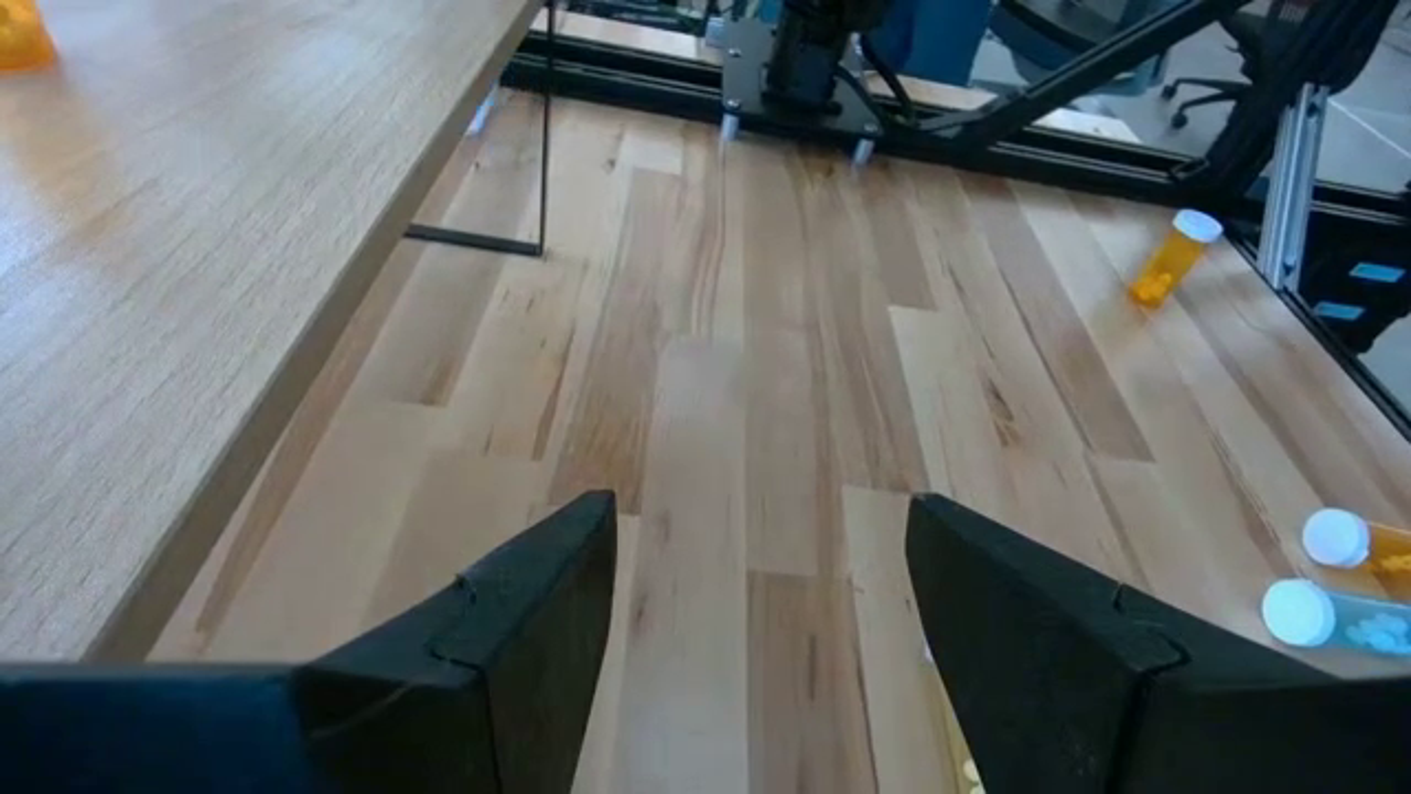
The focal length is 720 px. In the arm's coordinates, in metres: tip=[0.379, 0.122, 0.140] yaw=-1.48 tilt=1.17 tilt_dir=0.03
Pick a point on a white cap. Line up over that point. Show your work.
White cap: pixel (1301, 618)
Spot straight below the gripper: below the image
Gap right in the image ~ 0.259 m
Gap up in the image ~ 0.086 m
Image right, in the arm's axes = (cos(yaw), sin(yaw)) = (cos(-1.48), sin(-1.48)) = (0.091, -0.996)
Image up, in the arm's axes = (-sin(yaw), cos(yaw)) = (0.996, 0.091)
Move = gap right * image right + gap up * image up = 0.259 * (0.091, -0.996) + 0.086 * (0.996, 0.091) = (0.109, -0.250) m
Goal = tip + move = (0.379, 0.122) + (0.109, -0.250) = (0.488, -0.128) m
Length of the move = sqrt(0.109**2 + (-0.250)**2) = 0.273 m
Already lined up (within 0.02 m)? 0.273 >= 0.02, so no
